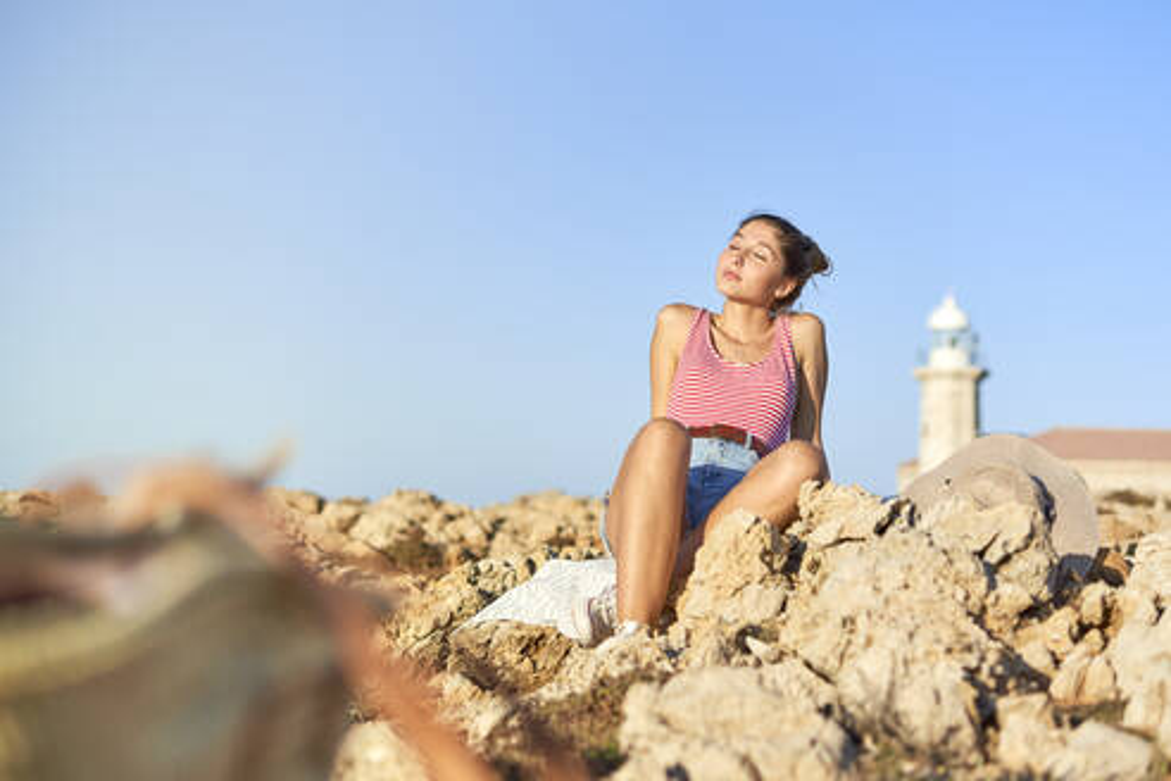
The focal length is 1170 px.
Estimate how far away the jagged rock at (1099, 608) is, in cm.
359.6
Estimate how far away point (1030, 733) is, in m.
2.395
